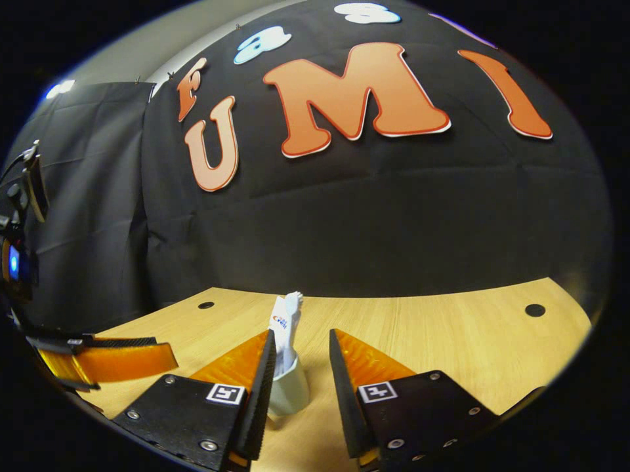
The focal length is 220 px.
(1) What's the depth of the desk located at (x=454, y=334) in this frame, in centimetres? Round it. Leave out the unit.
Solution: 24
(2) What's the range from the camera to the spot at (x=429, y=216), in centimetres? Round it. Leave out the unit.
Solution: 36
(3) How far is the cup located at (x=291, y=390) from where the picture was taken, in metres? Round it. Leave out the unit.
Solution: 0.15
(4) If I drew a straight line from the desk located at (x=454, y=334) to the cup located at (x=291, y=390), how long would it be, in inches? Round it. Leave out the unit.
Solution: 10
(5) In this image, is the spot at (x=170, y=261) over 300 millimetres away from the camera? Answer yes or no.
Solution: Yes.
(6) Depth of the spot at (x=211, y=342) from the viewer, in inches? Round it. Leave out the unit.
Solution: 12
